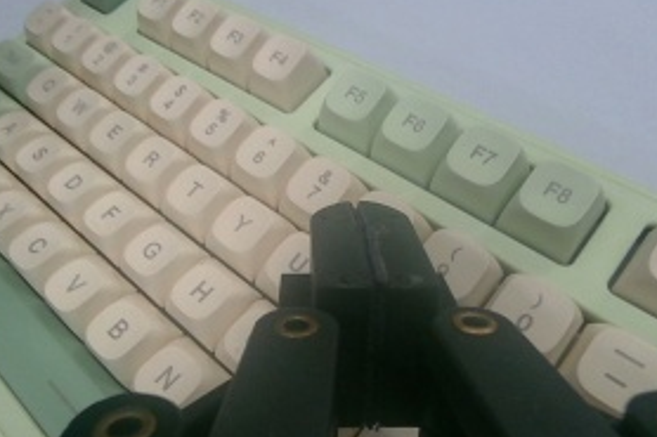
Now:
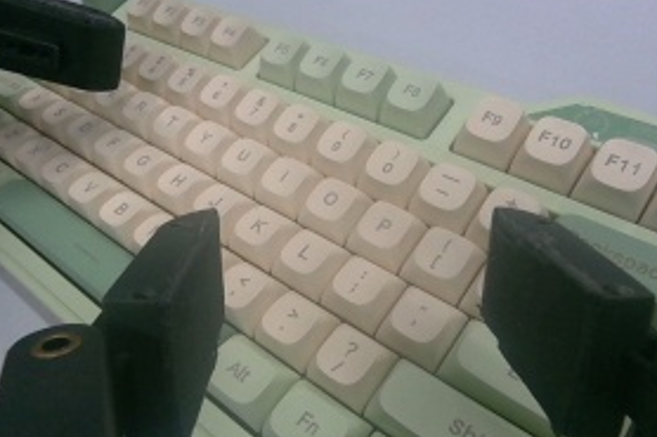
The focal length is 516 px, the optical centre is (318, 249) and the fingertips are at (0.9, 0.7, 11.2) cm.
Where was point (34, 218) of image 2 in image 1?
out of view
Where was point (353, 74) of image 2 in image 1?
[464, 151]
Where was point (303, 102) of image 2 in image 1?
[383, 179]
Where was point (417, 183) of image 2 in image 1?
[576, 356]
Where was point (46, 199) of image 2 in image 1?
[12, 294]
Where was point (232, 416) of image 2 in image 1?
out of view
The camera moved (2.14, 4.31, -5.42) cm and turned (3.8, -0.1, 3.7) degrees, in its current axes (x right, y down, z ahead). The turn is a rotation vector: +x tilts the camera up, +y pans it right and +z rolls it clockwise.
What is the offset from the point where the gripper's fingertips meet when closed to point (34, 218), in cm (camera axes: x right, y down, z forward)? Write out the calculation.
Match in image 1: out of view, so can't triangulate
Depth by eye ~ 18.1 cm
Right of the camera = (x - centre x) * depth / focal length = (34 - 318) * 18.1 / 516 = -10.0 cm
Down from the camera = (y - centre y) * depth / focal length = (218 - 249) * 18.1 / 516 = -1.1 cm
Offset = (right, down, depth) - fingertips = (-10.0, -1.1, 18.1) - (0.9, 0.7, 11.2) = (-10.9, -1.8, 6.9) cm
Would the fingertips close on that exact spot? no
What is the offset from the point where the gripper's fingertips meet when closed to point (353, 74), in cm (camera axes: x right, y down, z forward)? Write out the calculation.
Match in image 1: (464, 151)
Lens distortion: small
With the camera's turn undone = (464, 151) rotated by (-3.8, 0.1, -3.7) degrees = (458, 177)
Parallax in x = 458 - 353 = 105 px
Pixels from centre = 458 - 318 = 140 px
Depth = (focal length * move right - pixels from centre * move ahead) / parallax = (516 * 2.14 - 140 * (-5.42)) / 105 = (1104.24 - (-758.8)) / 105 = 1863.04 / 105 = 17.7 cm
Right of the camera = (x - centre x) * depth / focal length = (353 - 318) * 17.7 / 516 = 1.2 cm
Down from the camera = (y - centre y) * depth / focal length = (74 - 249) * 17.7 / 516 = -6.0 cm
Offset = (right, down, depth) - fingertips = (1.2, -6.0, 17.7) - (0.9, 0.7, 11.2) = (0.3, -6.7, 6.5) cm
Would the fingertips close on that exact spot? no
